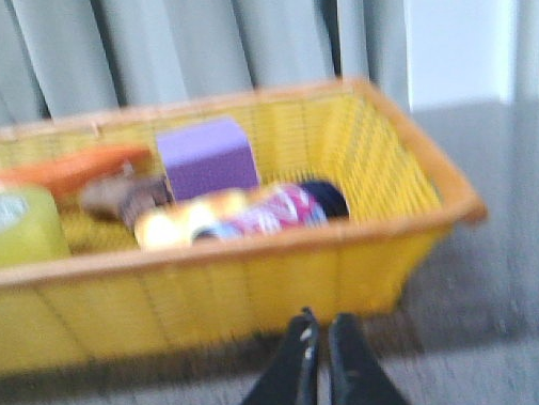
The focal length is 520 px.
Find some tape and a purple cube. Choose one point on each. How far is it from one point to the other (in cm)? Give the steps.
Tape: pixel (11, 230), depth: about 29.4 cm
Purple cube: pixel (208, 156), depth: about 35.0 cm
Gap across the image: about 10.9 cm
Depth gap = 35.0 - 29.4 = 5.6 cm
Total distance = sqrt(gap across the image^2 + depth gap^2) = sqrt(10.9^2 + 5.6^2) = 12.3 cm
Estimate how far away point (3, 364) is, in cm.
24.9
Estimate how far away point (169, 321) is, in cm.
23.7
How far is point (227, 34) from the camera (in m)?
0.603
